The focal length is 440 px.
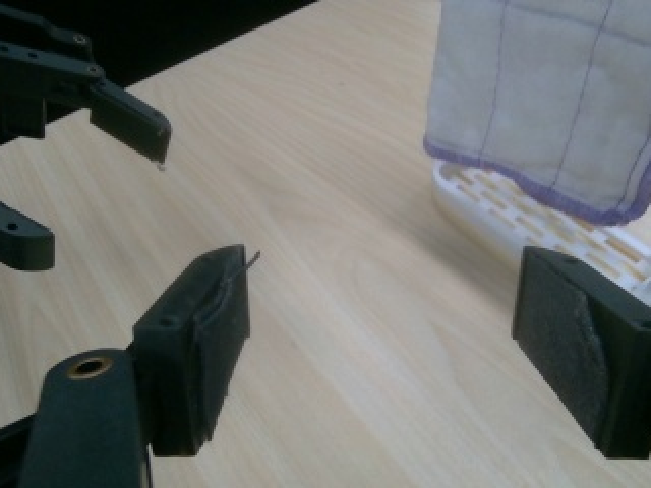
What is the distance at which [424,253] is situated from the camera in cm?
29.6

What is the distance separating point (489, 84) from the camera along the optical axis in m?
0.217

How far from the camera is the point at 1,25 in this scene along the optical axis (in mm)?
202

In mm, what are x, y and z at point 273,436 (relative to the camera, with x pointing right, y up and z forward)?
(-27, -102, 235)

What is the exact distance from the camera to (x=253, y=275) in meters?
0.307

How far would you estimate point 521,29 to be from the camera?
0.191 meters

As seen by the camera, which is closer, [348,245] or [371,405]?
[371,405]

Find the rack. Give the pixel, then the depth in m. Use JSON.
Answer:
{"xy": [519, 218], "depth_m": 0.288}

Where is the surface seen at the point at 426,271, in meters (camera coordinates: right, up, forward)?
(0.066, -0.018, 0.287)

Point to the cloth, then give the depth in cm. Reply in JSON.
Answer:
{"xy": [562, 92], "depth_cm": 19.1}

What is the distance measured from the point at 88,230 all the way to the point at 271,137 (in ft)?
0.563

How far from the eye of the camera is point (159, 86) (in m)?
0.497

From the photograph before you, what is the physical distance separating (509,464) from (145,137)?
23.8 cm

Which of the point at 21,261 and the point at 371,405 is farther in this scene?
the point at 371,405

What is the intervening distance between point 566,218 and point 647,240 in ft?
0.172

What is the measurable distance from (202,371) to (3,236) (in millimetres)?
125

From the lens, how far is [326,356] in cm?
25.9

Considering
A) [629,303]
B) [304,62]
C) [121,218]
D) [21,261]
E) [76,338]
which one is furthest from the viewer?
[304,62]

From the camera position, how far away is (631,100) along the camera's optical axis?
0.558 feet
